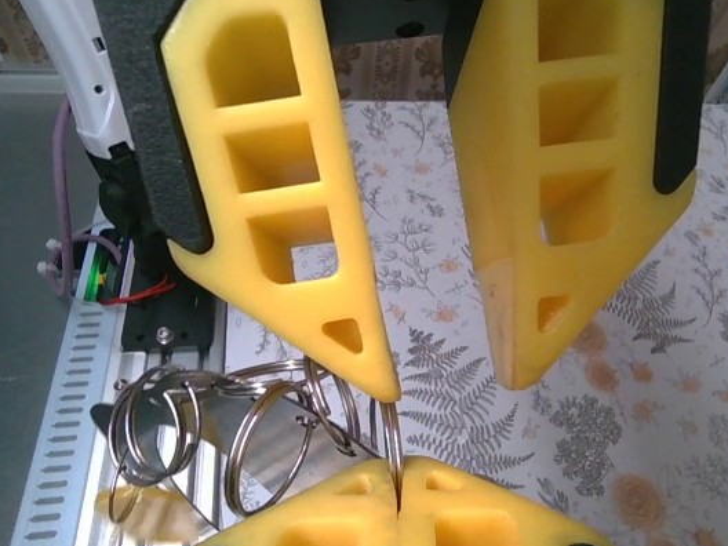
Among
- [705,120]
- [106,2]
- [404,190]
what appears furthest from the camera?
[705,120]

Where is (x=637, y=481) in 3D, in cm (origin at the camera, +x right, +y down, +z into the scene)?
(21.4, 16.3, 40.6)

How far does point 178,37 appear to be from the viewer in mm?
66

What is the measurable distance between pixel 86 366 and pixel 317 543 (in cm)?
42.7

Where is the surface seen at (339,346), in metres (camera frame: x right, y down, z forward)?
(-0.003, 0.011, 0.077)

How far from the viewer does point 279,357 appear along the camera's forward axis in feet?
1.486

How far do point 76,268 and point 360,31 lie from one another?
1.537ft

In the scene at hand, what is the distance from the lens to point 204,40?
6.6 centimetres

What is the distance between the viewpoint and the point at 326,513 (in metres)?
0.072

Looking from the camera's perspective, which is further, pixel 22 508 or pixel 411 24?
pixel 22 508

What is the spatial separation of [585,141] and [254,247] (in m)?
0.050

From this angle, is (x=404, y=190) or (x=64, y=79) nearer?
(x=64, y=79)

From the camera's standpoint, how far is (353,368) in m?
0.078

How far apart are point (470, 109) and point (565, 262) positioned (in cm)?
3.4

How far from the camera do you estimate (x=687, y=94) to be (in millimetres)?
68

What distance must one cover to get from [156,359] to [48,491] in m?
0.117

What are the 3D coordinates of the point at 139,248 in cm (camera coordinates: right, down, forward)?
(-17.7, -1.9, 43.4)

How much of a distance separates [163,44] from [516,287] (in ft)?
0.183

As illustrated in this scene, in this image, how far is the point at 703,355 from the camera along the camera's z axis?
480 millimetres

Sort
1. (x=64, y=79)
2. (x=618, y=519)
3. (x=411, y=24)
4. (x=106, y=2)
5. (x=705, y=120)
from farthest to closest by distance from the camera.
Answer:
1. (x=705, y=120)
2. (x=618, y=519)
3. (x=64, y=79)
4. (x=411, y=24)
5. (x=106, y=2)

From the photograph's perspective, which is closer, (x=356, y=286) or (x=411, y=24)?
(x=356, y=286)

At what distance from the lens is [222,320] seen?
471 mm

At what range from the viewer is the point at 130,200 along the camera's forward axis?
15.26 inches
